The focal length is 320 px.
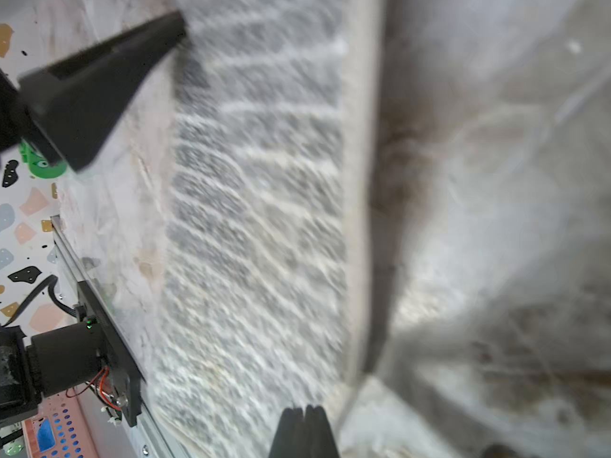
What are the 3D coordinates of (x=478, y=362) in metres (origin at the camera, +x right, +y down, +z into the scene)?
(0.045, 0.033, 0.082)

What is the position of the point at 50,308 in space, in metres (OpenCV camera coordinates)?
(-0.490, 0.144, 0.601)

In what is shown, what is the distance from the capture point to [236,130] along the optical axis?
120 millimetres

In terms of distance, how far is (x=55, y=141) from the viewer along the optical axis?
0.385 ft

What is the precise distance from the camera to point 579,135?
6.3 cm

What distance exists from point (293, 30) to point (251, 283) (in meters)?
0.086

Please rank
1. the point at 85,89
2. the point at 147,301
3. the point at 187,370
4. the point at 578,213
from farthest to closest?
the point at 147,301 → the point at 187,370 → the point at 85,89 → the point at 578,213

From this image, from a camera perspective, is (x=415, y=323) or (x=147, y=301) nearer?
(x=415, y=323)

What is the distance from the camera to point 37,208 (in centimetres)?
54.3

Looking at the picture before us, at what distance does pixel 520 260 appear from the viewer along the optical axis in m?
0.073

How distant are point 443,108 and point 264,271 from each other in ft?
0.263

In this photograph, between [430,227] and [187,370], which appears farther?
[187,370]

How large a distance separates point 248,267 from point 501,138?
0.096 m

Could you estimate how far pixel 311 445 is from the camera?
0.074 metres

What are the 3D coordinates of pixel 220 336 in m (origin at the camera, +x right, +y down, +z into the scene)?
(-0.044, 0.052, 0.162)

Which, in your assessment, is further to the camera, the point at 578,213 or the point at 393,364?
the point at 393,364

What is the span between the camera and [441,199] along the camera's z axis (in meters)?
0.083

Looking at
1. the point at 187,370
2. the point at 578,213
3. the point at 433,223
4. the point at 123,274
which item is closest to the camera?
the point at 578,213

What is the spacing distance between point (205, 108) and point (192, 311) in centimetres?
11.2

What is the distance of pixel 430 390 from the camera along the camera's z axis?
9.2cm

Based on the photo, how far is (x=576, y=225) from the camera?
65 millimetres

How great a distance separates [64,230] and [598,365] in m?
0.617

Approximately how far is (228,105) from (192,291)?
0.356 feet
